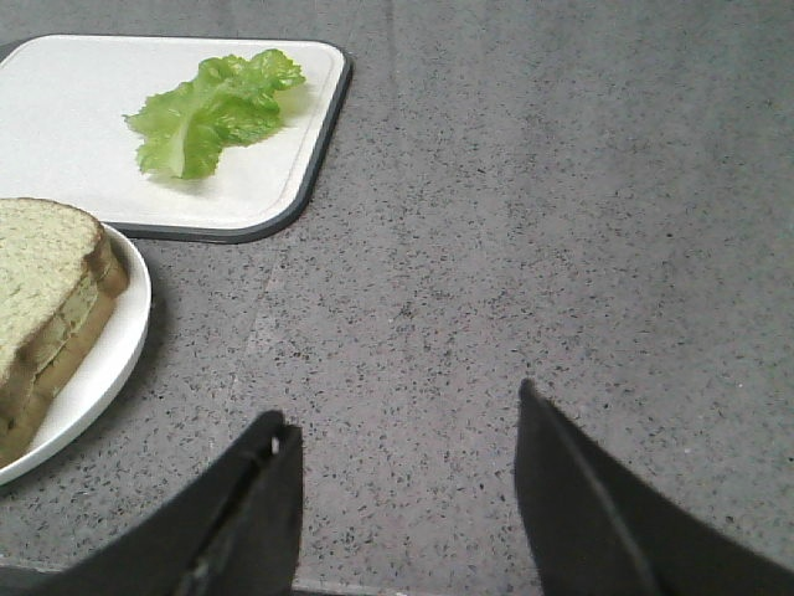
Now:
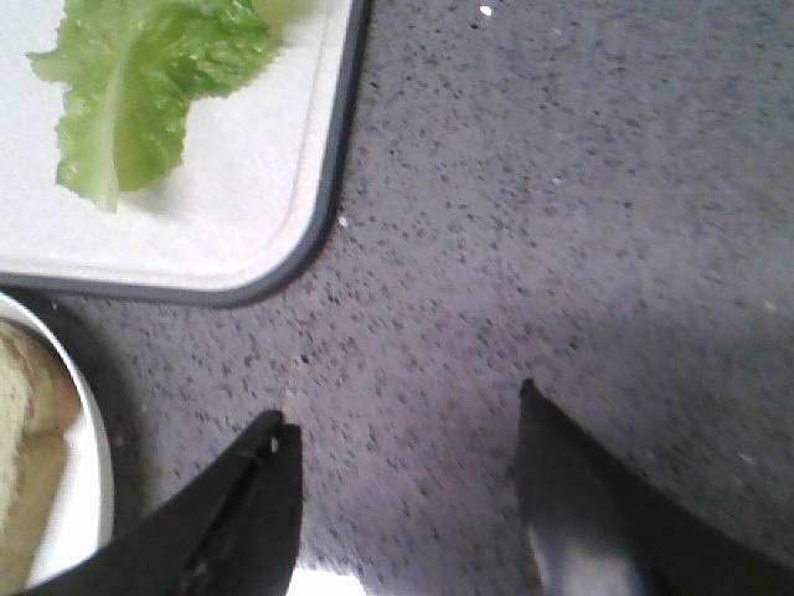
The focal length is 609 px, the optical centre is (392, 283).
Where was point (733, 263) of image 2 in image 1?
[530, 227]
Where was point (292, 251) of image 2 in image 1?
[281, 212]
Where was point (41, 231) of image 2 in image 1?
[115, 202]
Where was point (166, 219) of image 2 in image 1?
[201, 198]
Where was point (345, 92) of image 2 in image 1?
[320, 148]
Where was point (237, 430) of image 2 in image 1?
[235, 300]
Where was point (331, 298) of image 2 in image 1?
[302, 239]
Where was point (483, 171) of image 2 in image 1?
[397, 187]
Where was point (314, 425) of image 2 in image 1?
[285, 297]
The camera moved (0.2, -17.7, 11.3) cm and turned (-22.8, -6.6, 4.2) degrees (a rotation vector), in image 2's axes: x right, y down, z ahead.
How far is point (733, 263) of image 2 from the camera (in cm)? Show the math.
Same point in image 1: (530, 227)
Lens distortion: small
Corrected for the turn = (530, 227) rotated by (22.8, 6.6, -4.2) degrees = (616, -65)
Disparity in y = -65 - 263 = -328 px
Pixels from centre = -65 - 283 = -348 px
Depth = (focal length * move down - pixels from centre * move ahead) / disparity = (609 * (-17.7) - (-348) * 11.3) / (-328) = (-10779.3 - (-3932.4)) / (-328) = -6846.9 / (-328) = 20.9 cm
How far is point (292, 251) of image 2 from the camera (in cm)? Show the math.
Same point in image 1: (281, 212)
Lens distortion: small
Corrected for the turn = (281, 212) rotated by (22.8, 6.6, -4.2) degrees = (328, -50)
Disparity in y = -50 - 251 = -301 px
Pixels from centre = -50 - 283 = -333 px
Depth = (focal length * move down - pixels from centre * move ahead) / disparity = (609 * (-17.7) - (-333) * 11.3) / (-301) = (-10779.3 - (-3762.9)) / (-301) = -7016.4 / (-301) = 23.3 cm
